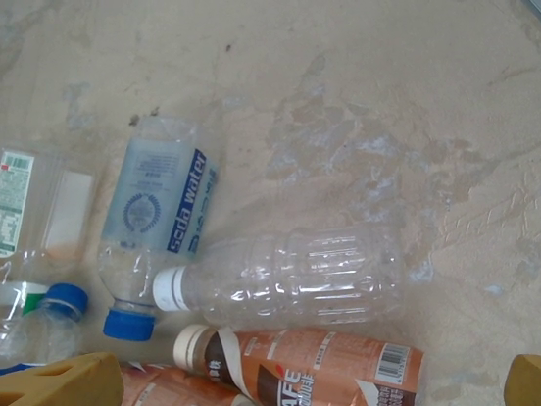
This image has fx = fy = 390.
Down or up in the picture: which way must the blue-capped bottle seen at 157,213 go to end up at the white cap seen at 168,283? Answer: down
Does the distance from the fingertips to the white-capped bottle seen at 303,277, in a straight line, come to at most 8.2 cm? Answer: no
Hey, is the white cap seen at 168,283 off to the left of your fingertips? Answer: yes
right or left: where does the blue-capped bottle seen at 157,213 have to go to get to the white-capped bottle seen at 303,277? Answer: right
